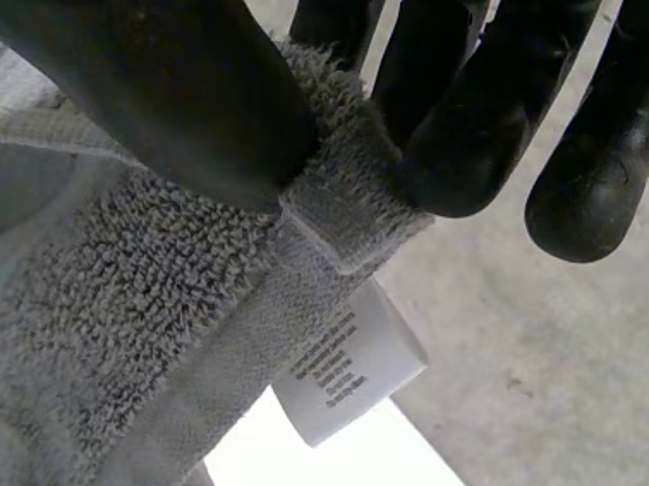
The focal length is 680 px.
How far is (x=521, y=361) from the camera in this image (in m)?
0.632

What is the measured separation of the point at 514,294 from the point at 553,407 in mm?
114

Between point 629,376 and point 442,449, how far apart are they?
0.634 ft

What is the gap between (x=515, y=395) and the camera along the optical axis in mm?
637

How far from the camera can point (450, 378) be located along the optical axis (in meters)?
0.659

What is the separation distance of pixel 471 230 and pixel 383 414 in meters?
0.194

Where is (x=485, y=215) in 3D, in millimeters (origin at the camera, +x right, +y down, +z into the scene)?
(152, -26, 634)

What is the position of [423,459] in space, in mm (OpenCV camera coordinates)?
(94, 207, 635)

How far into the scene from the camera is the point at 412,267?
2.176 ft

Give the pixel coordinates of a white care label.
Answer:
[347,364]

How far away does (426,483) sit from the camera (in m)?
0.609

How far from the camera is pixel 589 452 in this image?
0.615 m

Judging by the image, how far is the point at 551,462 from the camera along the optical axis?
62.9cm

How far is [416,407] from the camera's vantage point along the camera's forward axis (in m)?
0.672

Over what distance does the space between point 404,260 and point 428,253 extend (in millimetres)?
25
